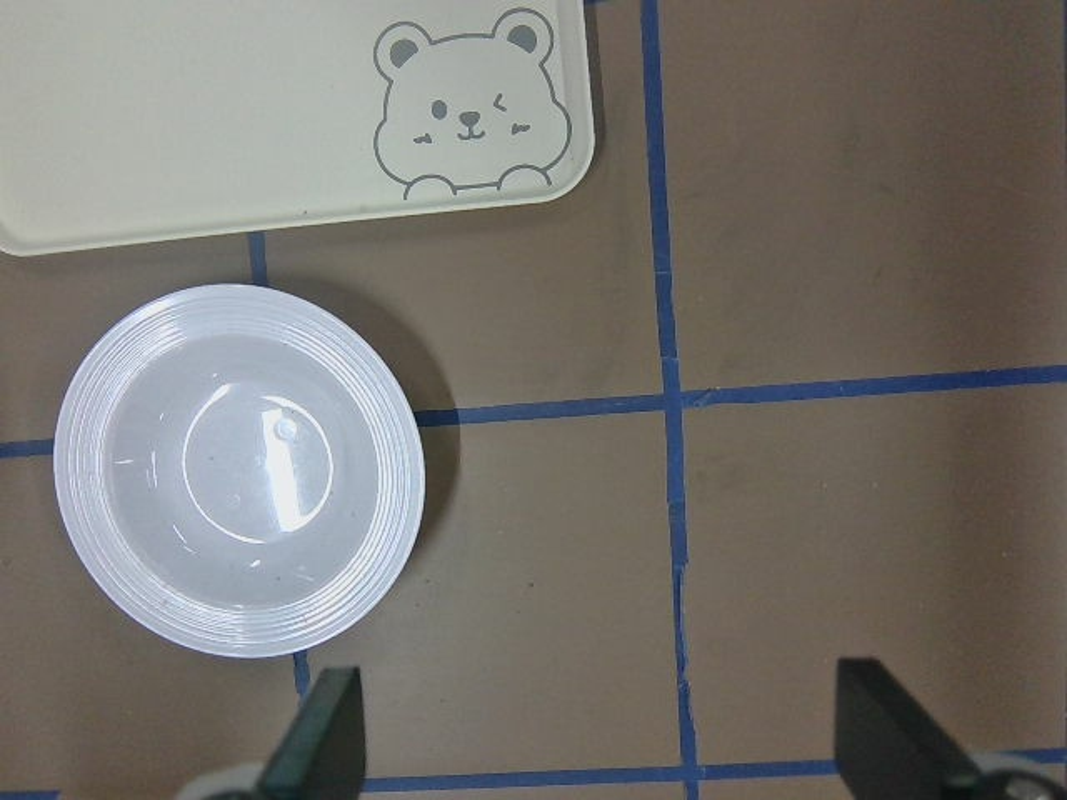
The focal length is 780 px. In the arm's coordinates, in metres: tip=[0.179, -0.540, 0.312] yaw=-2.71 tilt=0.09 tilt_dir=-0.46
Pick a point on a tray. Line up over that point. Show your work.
Tray: pixel (194, 117)
Spot straight below the gripper: (586, 471)
Offset right in the picture ≈ -0.230 m
Offset up in the picture ≈ 0.217 m
Picture right, in the arm's axes = (cos(yaw), sin(yaw)) = (cos(-2.71), sin(-2.71)) = (-0.908, -0.418)
Picture up, in the arm's axes = (-sin(yaw), cos(yaw)) = (0.418, -0.908)
Move = offset right × picture right + offset up × picture up = -0.230 × (-0.908, -0.418) + 0.217 × (0.418, -0.908) = (0.300, -0.101) m
New position = tip + move = (0.179, -0.540) + (0.300, -0.101) = (0.479, -0.641) m
Distance to move = √(0.300² + (-0.101)²) = 0.317 m
Lined up already (within 0.02 m)? 0.317 ≥ 0.02, so no
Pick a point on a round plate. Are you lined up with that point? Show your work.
Round plate: pixel (242, 482)
Spot straight below the gripper: (586, 471)
Offset right in the picture ≈ -0.215 m
Offset up in the picture ≈ -0.005 m
Picture right, in the arm's axes = (cos(yaw), sin(yaw)) = (cos(-2.71), sin(-2.71)) = (-0.908, -0.418)
Picture up, in the arm's axes = (-sin(yaw), cos(yaw)) = (0.418, -0.908)
Move = offset right × picture right + offset up × picture up = -0.215 × (-0.908, -0.418) + (-0.005) × (0.418, -0.908) = (0.193, 0.094) m
New position = tip + move = (0.179, -0.540) + (0.193, 0.094) = (0.372, -0.446) m
Distance to move = √(0.193² + 0.094²) = 0.215 m
Lined up (within 0.02 m)? 0.215 ≥ 0.02, so no
